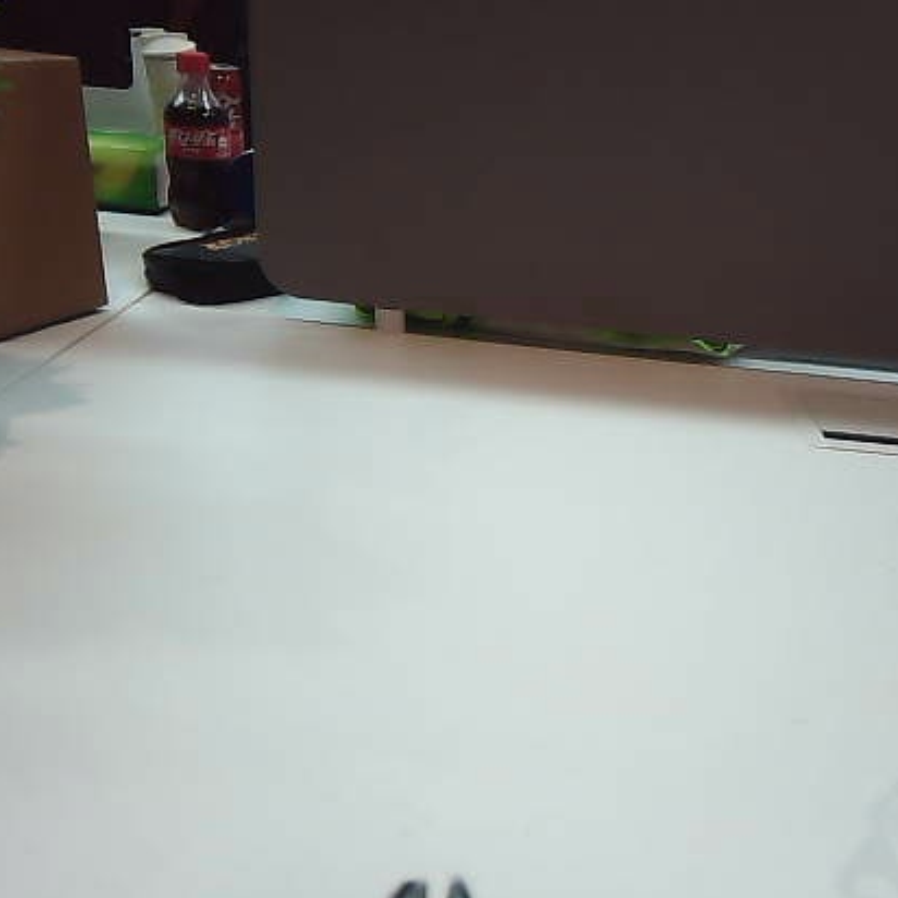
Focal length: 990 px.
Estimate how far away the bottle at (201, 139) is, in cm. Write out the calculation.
Physical size ≈ 6.4 cm
Edges: (167, 142), (233, 138)
Apparent size = √((233 − 167)² + (142 − 138)²) = 66 px
Distance from the camera = focal length × physical size / apparent size = 990 × 6.4 / 66 = 96.0 cm
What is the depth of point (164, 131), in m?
1.017
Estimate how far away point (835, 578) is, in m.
0.496
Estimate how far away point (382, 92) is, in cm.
69.1
